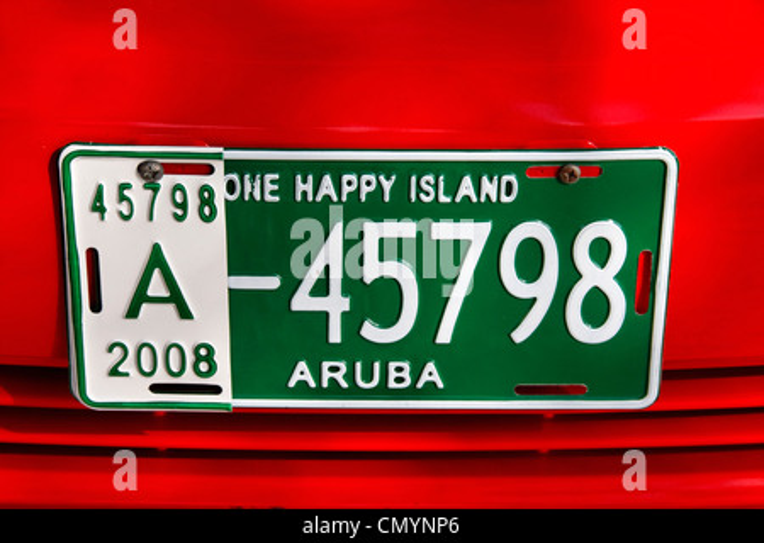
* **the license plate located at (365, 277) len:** 29.8 cm
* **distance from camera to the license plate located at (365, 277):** 67.7 cm
